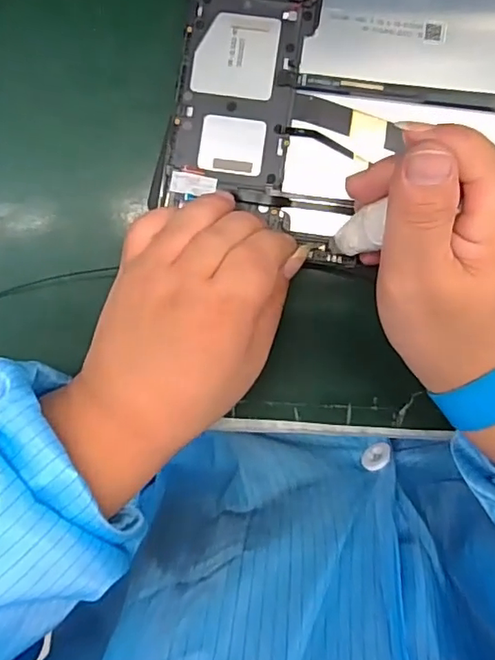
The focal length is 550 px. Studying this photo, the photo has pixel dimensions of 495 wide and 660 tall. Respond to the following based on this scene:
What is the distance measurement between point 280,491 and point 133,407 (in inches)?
5.42

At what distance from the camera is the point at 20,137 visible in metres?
0.309

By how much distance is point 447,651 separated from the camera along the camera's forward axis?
0.771 feet

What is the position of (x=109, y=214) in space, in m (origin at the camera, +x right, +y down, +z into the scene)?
(-0.075, -0.065, 0.305)

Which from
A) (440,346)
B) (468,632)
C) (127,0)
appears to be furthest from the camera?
(127,0)

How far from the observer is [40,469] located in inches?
8.66

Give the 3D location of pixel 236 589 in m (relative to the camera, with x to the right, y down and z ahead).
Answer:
(-0.003, 0.106, 0.244)

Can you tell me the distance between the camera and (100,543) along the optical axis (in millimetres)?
233

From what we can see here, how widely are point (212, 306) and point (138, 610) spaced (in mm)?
139

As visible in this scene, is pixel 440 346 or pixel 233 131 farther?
pixel 233 131

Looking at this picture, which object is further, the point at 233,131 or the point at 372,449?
the point at 372,449

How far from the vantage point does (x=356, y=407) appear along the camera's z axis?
0.298 metres

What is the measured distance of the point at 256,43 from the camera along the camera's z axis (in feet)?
0.852

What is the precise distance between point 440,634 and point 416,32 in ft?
0.900

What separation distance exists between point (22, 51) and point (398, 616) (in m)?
0.340

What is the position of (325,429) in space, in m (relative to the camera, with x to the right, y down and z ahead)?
(0.044, 0.053, 0.303)

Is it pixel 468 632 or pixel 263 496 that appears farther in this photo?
pixel 263 496

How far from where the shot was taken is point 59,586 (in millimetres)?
224

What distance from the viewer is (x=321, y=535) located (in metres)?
0.275

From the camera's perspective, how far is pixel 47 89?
0.303 m

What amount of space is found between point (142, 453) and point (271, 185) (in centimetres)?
13.6

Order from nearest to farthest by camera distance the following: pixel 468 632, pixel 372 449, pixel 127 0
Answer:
1. pixel 468 632
2. pixel 127 0
3. pixel 372 449

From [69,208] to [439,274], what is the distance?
8.37 inches
